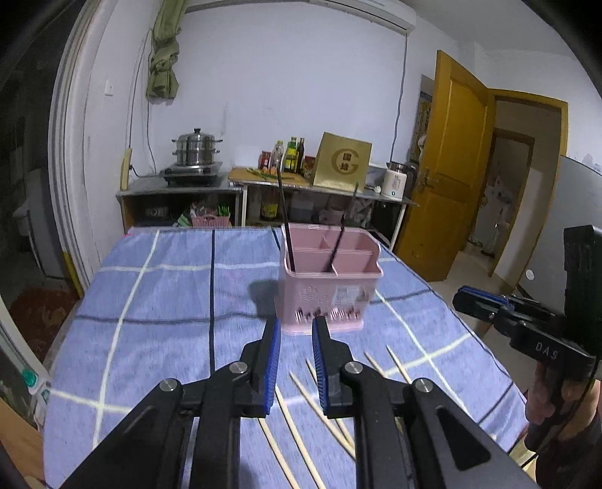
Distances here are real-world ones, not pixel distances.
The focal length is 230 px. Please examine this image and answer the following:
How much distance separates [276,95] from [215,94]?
42.5cm

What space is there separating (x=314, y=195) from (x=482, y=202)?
9.726 feet

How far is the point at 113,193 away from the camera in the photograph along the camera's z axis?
0.90 meters

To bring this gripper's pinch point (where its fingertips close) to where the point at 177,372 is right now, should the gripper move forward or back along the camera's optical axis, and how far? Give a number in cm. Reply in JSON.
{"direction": "forward", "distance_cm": 11.6}

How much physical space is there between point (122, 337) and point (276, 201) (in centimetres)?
138.6

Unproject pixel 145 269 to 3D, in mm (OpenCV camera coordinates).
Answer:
(-325, 13, 414)

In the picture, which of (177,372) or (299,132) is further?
(299,132)

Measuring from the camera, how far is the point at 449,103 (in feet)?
3.53

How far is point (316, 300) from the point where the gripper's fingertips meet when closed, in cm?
20.0

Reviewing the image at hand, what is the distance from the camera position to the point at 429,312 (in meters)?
0.43

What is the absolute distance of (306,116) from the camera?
4.554ft

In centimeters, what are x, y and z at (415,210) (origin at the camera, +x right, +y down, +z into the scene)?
(83.9, -38.2, 147.8)

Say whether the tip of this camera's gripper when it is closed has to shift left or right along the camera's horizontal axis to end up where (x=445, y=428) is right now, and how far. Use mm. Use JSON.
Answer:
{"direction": "right", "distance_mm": 46}

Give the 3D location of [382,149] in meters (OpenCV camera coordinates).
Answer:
(0.665, -0.903, 1.597)

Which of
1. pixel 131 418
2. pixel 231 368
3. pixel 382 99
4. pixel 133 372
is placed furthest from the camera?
pixel 382 99

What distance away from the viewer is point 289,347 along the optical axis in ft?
1.06

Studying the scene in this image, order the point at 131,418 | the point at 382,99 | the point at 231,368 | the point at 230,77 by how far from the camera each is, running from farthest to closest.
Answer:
the point at 382,99
the point at 230,77
the point at 231,368
the point at 131,418

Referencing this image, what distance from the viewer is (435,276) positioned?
1949 mm

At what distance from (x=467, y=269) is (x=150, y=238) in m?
3.12

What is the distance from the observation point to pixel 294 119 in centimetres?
139.0

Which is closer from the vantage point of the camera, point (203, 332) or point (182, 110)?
point (203, 332)

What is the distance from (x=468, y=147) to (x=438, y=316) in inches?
67.79

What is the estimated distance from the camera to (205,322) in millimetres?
333

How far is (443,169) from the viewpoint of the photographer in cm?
135.9

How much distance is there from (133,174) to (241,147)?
2.468 ft

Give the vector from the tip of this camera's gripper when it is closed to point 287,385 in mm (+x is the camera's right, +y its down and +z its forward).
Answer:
(-14, 122, 137)

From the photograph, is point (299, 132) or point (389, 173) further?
point (299, 132)
